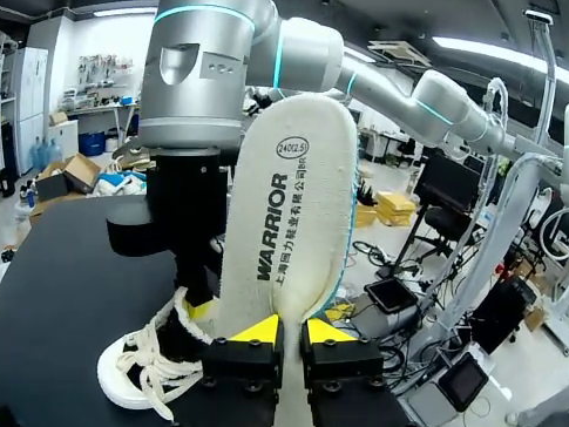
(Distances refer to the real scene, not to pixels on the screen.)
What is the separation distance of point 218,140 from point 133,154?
4.257ft

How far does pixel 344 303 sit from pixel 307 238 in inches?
58.86

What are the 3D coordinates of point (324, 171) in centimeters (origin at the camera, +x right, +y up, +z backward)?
(2.0, 2.1, -12.2)

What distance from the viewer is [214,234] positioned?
0.743 feet

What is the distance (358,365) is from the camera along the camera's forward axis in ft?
0.225

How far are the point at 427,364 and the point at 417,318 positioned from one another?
0.863 feet

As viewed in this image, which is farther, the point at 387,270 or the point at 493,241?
the point at 387,270

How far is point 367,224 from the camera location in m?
2.517

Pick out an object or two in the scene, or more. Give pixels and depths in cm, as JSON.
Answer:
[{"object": "insole", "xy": [290, 228], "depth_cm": 12.3}]

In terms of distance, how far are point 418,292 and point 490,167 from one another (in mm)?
733

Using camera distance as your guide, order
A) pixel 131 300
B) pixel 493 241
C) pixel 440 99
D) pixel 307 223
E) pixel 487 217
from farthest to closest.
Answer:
pixel 487 217, pixel 493 241, pixel 440 99, pixel 131 300, pixel 307 223

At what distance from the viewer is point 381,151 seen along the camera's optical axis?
5714 millimetres

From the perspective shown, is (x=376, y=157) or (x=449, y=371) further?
(x=376, y=157)

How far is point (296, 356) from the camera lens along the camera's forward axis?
100 millimetres

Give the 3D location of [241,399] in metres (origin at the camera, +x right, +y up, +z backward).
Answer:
(-0.014, -0.055, -0.058)

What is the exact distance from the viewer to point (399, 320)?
1005 mm

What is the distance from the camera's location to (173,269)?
17.16 inches

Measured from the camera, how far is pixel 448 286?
117.2 centimetres
